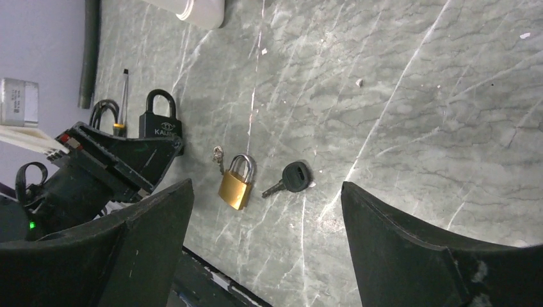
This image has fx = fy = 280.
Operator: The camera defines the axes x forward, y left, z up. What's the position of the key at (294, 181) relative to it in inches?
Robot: [10.0, -0.7, -1.1]
